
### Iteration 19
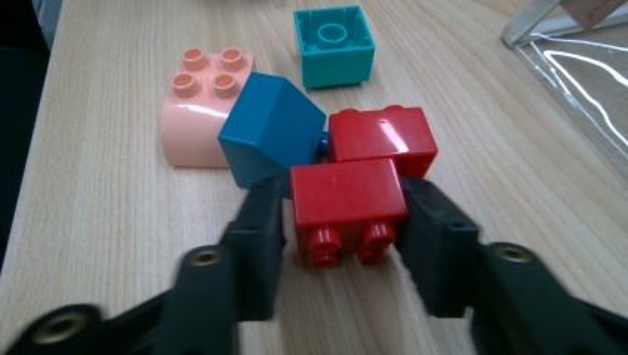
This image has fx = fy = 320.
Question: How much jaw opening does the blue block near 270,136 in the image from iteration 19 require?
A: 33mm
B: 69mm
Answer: A


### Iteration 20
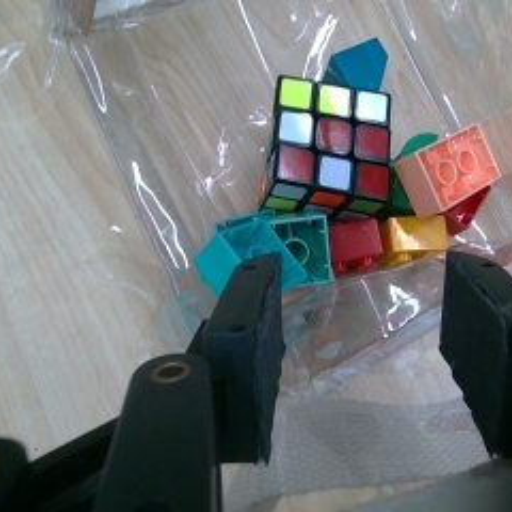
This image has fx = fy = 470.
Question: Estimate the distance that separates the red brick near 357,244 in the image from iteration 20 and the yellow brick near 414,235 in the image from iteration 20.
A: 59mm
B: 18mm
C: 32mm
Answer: C

